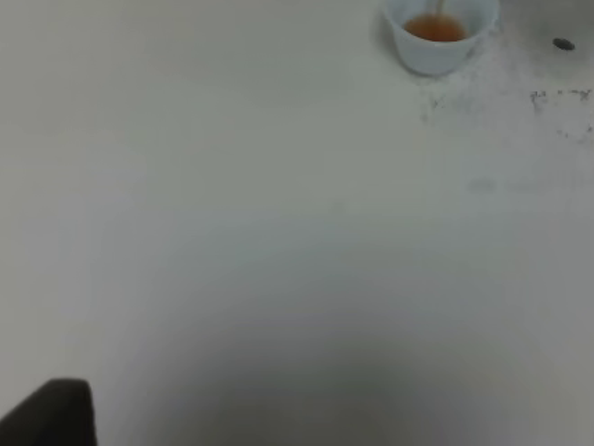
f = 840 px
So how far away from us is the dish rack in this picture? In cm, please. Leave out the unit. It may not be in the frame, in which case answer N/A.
N/A

Quick check: how far is the white counter at [227, 211] from point [571, 310]? In cm, please. Leave out the unit. It may not be in the frame, in which case answer N/A.
16.3

Report the depth value at point [71, 232]. In cm, please. Leave out the unit.
39.6

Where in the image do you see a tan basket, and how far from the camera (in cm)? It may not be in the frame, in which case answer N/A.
N/A

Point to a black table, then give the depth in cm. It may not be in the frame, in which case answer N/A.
N/A

quick q: point [359, 403] under 70 cm from the cam? Answer yes or no.
Yes

Check whether the distance from the camera to the small blue cup exceeds 80 cm. Answer yes or no. It may not be in the frame, in which case answer N/A.
No

